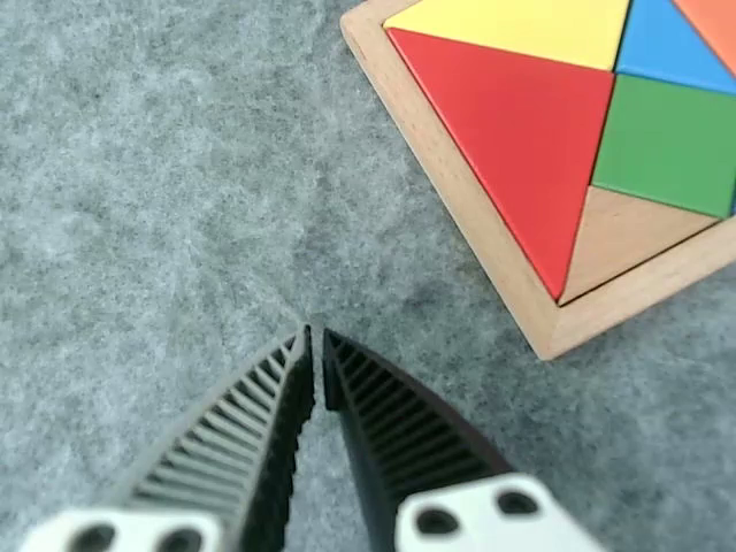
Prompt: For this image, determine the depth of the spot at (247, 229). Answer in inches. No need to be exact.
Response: Approximately 6 in

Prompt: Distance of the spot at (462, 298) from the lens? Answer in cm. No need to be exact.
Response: Approximately 15 cm

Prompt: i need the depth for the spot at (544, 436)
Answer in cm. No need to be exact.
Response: Approximately 14 cm

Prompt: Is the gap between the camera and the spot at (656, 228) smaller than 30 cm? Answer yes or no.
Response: Yes

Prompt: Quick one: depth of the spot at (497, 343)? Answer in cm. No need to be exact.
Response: Approximately 15 cm

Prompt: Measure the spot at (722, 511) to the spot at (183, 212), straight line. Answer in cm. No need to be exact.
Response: Approximately 18 cm

